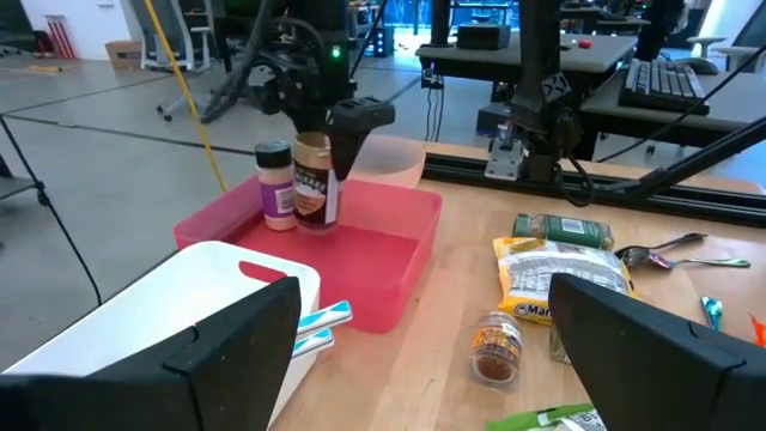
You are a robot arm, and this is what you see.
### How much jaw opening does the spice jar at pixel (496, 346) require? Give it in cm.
~3.9 cm.

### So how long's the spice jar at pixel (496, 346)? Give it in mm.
~58 mm.

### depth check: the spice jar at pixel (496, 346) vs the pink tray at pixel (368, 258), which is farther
The pink tray.

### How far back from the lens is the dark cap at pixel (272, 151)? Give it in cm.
~47.0 cm.

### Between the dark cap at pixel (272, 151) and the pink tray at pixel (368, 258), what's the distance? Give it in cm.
~17.4 cm.

